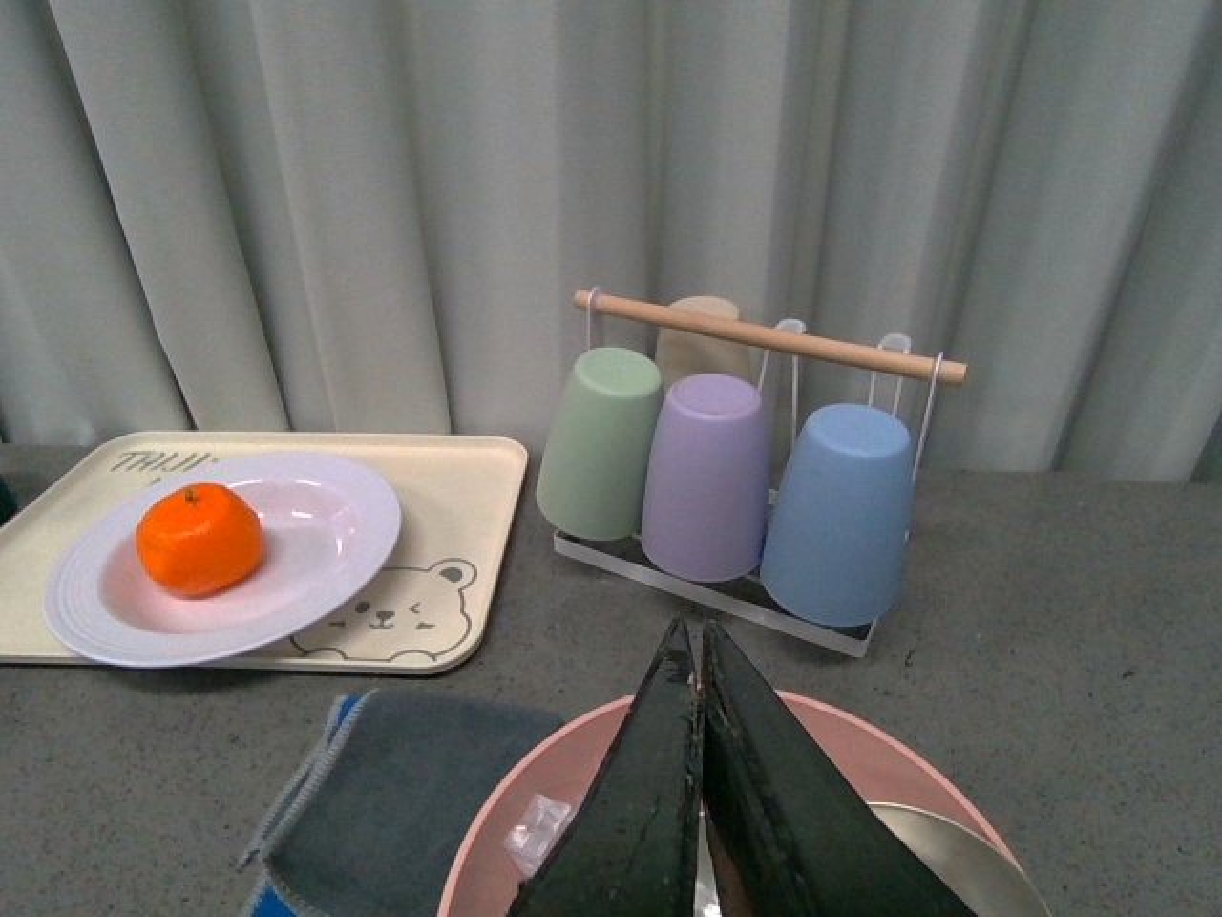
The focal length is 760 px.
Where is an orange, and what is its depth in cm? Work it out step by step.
Location: (197, 535)
Edges: (175, 491), (223, 587)
Span in pixels = √((223 - 175)² + (587 - 491)²) = 107 px
Real span ≈ 7.2 cm
Distance from the camera = focal length × real span / span in pixels = 760 × 7.2 / 107 = 51.1 cm
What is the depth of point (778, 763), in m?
0.07
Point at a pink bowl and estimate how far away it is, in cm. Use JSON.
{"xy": [884, 768], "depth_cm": 30.0}
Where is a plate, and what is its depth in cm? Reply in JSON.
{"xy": [329, 511], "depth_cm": 58.3}
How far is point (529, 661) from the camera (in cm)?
47.4
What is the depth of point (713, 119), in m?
0.54
